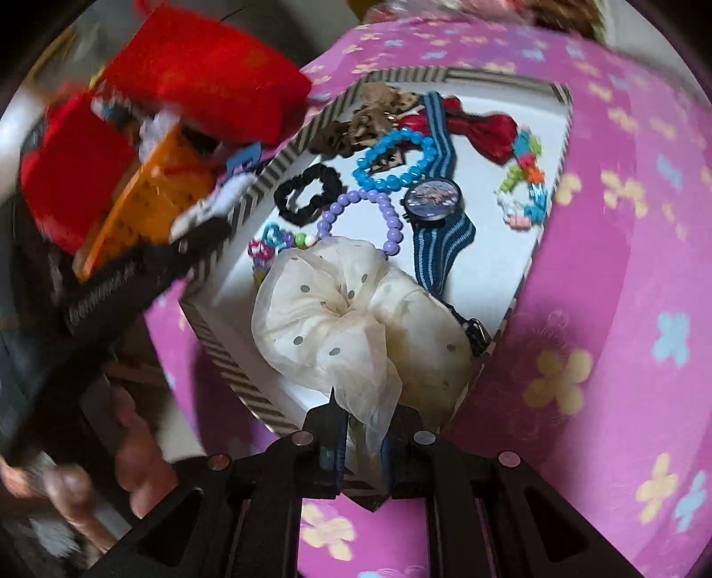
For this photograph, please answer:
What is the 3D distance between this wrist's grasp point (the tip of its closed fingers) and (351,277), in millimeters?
56

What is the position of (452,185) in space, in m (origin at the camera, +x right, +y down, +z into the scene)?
(0.061, -0.084, 0.154)

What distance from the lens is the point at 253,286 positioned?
0.702 ft

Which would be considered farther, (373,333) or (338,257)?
(338,257)

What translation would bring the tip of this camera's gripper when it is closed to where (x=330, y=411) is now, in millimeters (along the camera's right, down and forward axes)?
(-11, -2, -35)

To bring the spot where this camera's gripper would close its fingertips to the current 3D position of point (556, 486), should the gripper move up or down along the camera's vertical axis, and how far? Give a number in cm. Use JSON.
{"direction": "down", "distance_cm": 4.9}

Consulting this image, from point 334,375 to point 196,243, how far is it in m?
0.102

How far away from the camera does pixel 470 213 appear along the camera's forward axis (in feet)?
0.514

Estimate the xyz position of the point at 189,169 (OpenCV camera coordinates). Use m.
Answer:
(-0.237, -0.206, 0.290)

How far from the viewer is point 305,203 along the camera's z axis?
222 millimetres

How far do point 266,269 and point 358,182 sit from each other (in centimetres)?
9.9

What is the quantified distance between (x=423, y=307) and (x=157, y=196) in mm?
379

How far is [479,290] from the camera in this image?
14.0 centimetres

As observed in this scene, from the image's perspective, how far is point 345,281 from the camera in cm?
13.5

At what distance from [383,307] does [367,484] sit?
8.2 centimetres

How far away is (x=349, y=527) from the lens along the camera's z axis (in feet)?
0.412

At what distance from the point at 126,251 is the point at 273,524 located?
102 mm

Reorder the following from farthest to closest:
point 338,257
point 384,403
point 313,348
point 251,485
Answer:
point 338,257, point 313,348, point 384,403, point 251,485

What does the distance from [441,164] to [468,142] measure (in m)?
0.041

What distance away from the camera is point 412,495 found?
66 millimetres

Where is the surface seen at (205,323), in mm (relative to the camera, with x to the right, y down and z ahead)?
(-123, 6, 198)

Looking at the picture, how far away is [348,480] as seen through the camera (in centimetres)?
10.4

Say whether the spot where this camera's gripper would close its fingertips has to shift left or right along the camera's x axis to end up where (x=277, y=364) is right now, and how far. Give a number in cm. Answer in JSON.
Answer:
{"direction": "left", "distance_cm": 3.9}

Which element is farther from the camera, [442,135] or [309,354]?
[442,135]

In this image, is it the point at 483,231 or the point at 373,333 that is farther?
the point at 483,231

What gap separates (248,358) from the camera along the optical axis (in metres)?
0.186

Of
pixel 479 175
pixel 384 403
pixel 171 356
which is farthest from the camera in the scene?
pixel 171 356
